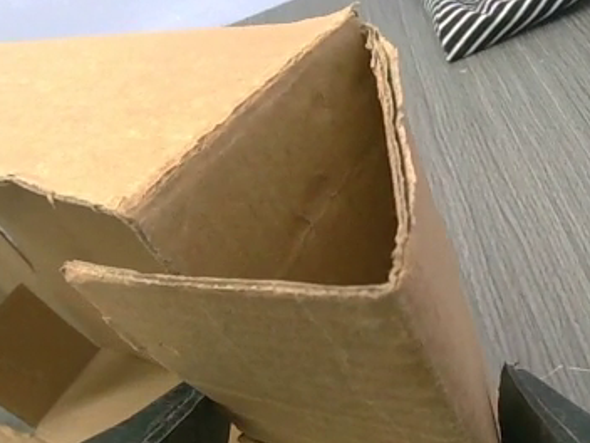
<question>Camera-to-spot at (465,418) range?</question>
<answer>8.9cm from the camera.</answer>
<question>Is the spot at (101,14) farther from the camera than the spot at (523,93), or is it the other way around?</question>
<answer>The spot at (101,14) is further.</answer>
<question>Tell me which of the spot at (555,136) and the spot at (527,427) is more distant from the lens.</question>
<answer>The spot at (555,136) is more distant.</answer>
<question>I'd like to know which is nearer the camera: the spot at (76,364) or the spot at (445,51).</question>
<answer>That's the spot at (76,364).</answer>
